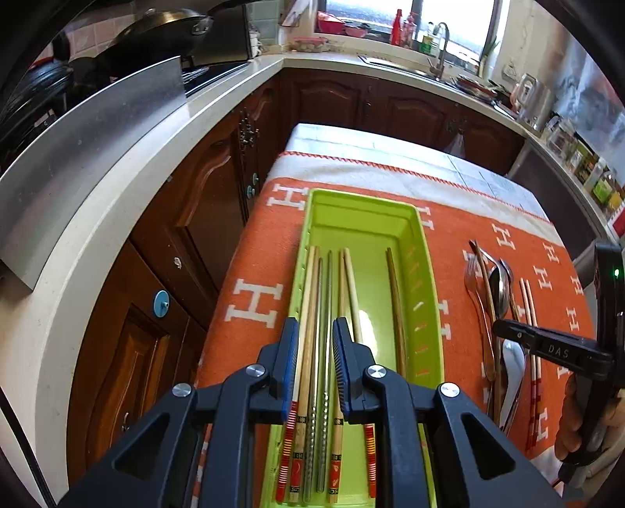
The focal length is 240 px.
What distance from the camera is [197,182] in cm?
34.0

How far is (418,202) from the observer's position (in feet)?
1.041

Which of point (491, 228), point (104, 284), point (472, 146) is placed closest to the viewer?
point (104, 284)

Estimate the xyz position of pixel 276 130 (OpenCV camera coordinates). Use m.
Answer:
(-0.130, -0.506, 0.796)

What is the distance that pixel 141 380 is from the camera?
0.224 metres

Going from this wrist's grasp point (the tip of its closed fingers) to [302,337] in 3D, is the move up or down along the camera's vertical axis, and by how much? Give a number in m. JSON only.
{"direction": "down", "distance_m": 0.025}

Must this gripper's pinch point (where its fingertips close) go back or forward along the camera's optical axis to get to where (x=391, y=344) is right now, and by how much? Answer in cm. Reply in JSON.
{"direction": "forward", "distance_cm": 7.0}

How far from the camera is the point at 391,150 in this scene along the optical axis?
41.2cm

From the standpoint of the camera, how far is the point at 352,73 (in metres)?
0.641

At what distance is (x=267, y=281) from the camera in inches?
8.94

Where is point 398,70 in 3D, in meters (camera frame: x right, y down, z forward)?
(0.337, -0.750, 0.654)

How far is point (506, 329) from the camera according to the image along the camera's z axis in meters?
0.178

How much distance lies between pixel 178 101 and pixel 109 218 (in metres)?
0.247

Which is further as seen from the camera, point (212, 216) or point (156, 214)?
point (212, 216)

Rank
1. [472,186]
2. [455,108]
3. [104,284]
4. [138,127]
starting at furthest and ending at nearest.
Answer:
[455,108] > [472,186] > [138,127] > [104,284]

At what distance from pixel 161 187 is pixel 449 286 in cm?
35.7

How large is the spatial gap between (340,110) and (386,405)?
3.141 ft

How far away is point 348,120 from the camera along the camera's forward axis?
0.805 m

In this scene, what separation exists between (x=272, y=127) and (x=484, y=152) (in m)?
0.932

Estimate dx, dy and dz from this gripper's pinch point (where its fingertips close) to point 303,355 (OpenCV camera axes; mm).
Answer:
(-6, 38, 55)

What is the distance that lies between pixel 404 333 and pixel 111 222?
280 millimetres

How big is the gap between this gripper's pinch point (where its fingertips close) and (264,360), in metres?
0.047

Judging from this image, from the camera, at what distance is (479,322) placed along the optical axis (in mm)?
217

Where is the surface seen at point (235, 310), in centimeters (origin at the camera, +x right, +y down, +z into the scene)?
(-6.9, 4.0, 20.8)

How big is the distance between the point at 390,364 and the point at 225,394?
16.3 cm

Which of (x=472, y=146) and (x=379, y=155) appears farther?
(x=472, y=146)

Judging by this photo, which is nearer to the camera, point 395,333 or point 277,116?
point 395,333
